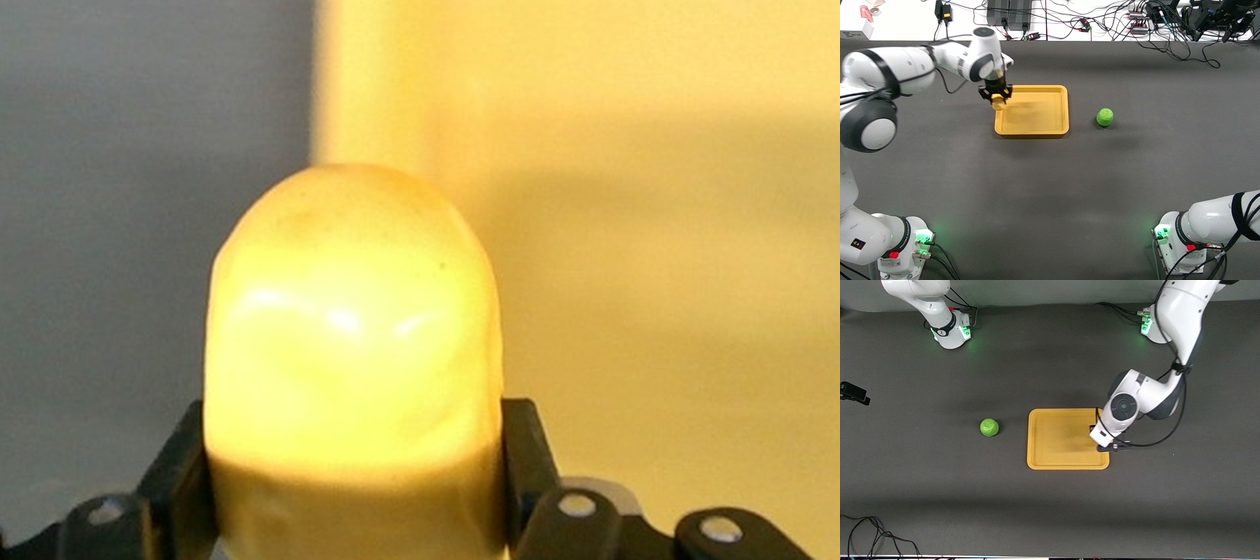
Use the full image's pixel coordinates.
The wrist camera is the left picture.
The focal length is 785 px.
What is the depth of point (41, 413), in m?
0.261
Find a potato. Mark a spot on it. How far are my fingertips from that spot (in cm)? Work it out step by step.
Where the fingertips would meet: at (364, 472), depth ≈ 16.4 cm
Potato: at (352, 350), depth ≈ 11.9 cm
Ahead = object depth − fingertip depth = 11.9 − 16.4 = -4.5 cm
Right of the fingertips ≈ 0.1 cm
Down from the fingertips ≈ -3.6 cm
Straight-line distance = √(ahead² + right² + down²) = √((-4.5)² + 0.1² + (-3.6)²) = 5.8 cm
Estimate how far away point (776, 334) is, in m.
0.237
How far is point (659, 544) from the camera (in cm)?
11.3
